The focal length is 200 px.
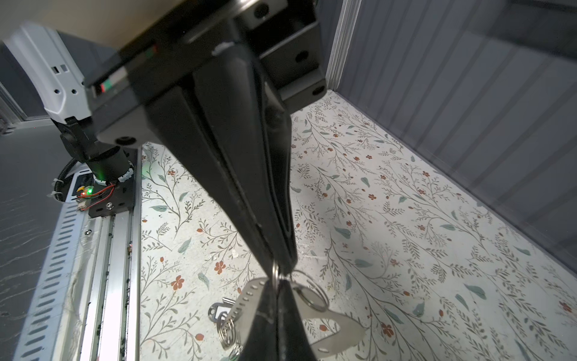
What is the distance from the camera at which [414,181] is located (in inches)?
20.11

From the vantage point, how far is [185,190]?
432 millimetres

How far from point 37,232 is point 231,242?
326 mm

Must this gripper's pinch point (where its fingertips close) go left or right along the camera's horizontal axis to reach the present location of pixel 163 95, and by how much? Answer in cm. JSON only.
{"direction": "left", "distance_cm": 4.1}

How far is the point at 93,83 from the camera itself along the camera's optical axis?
8.6 centimetres

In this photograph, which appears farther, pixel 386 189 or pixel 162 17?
pixel 386 189

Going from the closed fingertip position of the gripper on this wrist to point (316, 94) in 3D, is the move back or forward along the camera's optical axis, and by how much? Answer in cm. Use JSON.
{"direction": "forward", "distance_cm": 2.4}

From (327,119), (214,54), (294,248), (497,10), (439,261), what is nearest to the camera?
(214,54)

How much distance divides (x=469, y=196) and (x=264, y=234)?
622mm

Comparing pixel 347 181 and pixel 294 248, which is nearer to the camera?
pixel 294 248

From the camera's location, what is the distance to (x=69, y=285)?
0.29 meters

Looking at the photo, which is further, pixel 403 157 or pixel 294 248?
pixel 403 157

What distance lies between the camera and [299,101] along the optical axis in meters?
0.12

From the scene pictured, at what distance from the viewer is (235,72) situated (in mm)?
68

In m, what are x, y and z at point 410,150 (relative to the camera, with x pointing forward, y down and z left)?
(0.605, -0.071, -0.397)

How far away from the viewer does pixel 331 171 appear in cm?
51.2

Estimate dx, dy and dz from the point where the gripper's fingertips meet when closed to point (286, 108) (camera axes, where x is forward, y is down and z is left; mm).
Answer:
(21, -87, -6)

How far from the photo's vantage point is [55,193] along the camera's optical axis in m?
0.40

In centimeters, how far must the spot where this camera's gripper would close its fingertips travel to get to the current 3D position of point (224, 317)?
24.4

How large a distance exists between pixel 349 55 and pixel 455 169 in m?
0.53

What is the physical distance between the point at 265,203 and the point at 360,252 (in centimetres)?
35.2

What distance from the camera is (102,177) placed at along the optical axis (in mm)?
399

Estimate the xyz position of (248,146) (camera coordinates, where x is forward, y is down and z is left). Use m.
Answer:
(0.073, -0.010, 0.010)

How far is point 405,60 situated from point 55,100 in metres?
0.81

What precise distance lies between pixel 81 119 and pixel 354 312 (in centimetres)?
51.0

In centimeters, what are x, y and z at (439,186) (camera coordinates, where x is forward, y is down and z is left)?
(50.7, 2.6, -40.6)

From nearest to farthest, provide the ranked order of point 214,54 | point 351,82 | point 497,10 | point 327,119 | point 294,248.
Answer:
point 214,54 → point 294,248 → point 497,10 → point 327,119 → point 351,82
